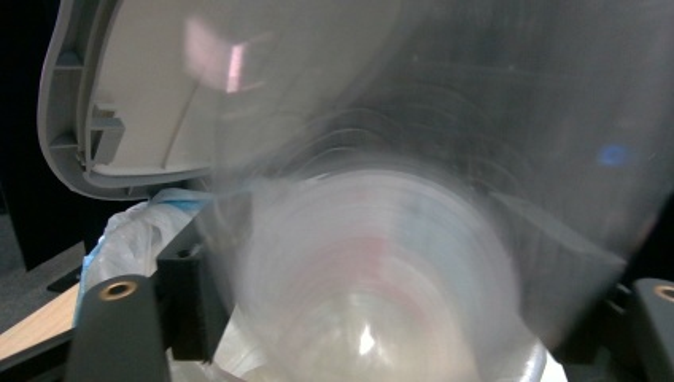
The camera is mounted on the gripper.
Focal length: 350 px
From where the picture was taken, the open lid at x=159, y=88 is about 15 centimeters away.
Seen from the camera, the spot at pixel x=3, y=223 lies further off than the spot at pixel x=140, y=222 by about 168 centimeters.
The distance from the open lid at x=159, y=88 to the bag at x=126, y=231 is 10 centimeters.
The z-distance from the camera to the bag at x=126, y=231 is 21 centimeters.
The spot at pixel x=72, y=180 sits 16 centimeters from the camera.
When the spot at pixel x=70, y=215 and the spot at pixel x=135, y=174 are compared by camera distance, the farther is the spot at pixel x=70, y=215.
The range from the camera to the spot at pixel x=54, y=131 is 13 centimeters.
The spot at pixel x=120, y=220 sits 21 centimeters from the camera.
